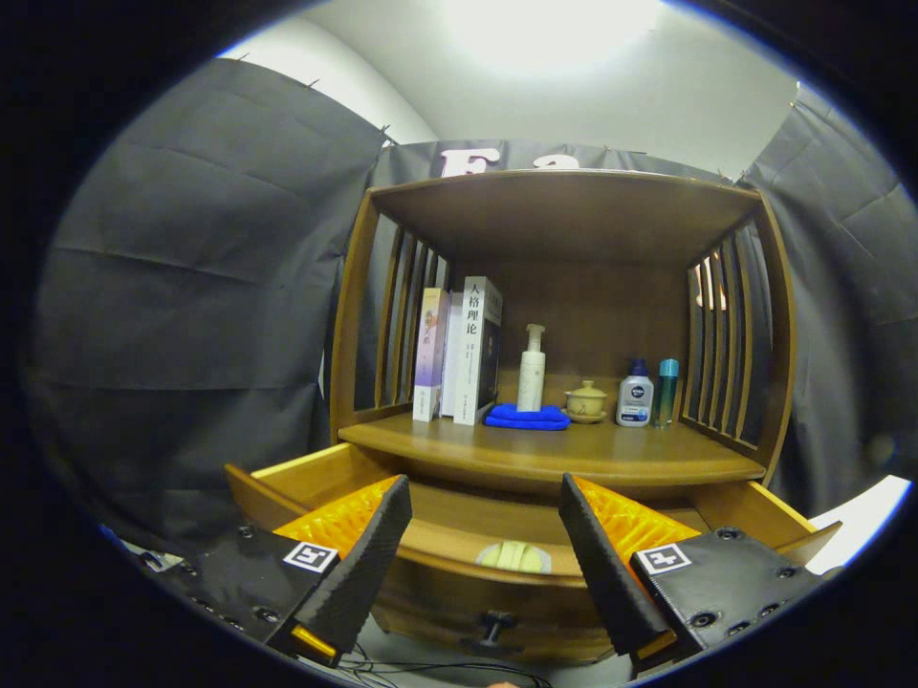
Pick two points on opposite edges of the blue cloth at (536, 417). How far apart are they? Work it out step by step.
True size: about 12.9 cm
Opposite edges: (487, 416), (569, 418)
Size in the image = sqrt((569 - 487)^2 + (418 - 416)^2) = 82 px
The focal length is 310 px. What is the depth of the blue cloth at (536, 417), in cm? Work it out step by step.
Depth = focal length * true size / size in the image = 310 * 12.9 / 82 = 48.8 cm
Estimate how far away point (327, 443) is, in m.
0.88
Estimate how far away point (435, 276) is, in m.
0.62
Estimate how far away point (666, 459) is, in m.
0.32
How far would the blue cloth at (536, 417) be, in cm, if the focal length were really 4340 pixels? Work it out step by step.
Depth = focal length * true size / size in the image = 4340 * 12.9 / 82 = 682.8 cm
